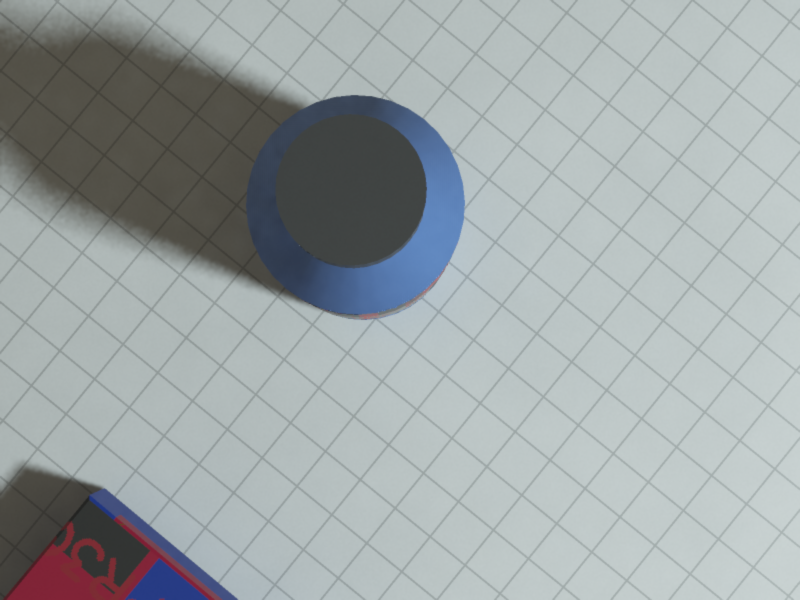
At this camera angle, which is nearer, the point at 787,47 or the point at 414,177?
the point at 414,177

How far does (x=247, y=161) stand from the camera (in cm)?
50.3

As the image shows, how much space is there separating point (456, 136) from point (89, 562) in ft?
0.471

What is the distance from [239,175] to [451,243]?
104 millimetres

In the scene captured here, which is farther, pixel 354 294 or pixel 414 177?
pixel 354 294

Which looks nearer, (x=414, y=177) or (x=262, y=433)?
(x=414, y=177)

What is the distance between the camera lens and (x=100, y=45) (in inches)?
19.83

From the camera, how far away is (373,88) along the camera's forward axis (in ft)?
1.651

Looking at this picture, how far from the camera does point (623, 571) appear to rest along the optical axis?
0.500 metres

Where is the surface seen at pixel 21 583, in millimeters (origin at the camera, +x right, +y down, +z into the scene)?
(-93, 70, 474)

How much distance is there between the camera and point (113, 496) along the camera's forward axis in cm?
49.8

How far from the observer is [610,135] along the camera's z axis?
50.3 cm

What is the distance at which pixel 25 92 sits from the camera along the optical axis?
50.3cm

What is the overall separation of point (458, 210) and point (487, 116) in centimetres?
9.3

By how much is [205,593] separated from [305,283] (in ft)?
0.337

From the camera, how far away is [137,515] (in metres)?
0.499

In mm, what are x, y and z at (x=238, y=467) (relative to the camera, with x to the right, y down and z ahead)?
(-42, 43, 501)
